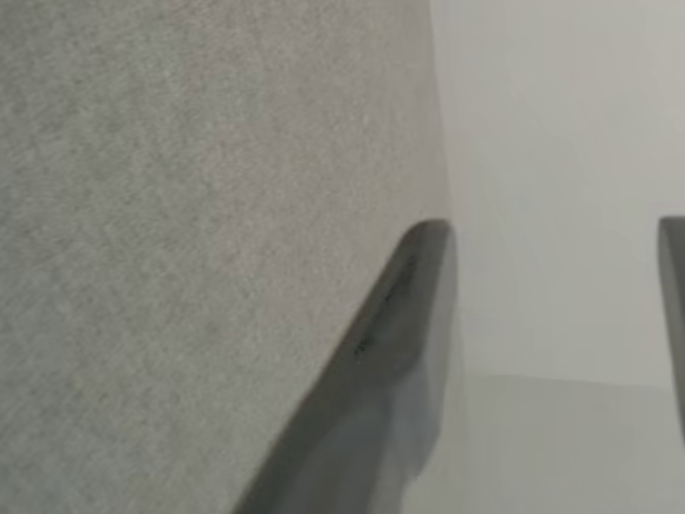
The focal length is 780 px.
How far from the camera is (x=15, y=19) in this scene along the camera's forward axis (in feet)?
0.54

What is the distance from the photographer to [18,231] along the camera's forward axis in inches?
7.00

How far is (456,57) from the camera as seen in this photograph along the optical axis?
627 mm

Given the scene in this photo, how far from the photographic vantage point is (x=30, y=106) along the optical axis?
0.17 metres

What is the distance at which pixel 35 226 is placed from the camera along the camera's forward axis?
181mm

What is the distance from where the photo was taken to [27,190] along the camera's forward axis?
177 mm

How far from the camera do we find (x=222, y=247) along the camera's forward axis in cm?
24.8

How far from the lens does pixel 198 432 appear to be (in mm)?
249
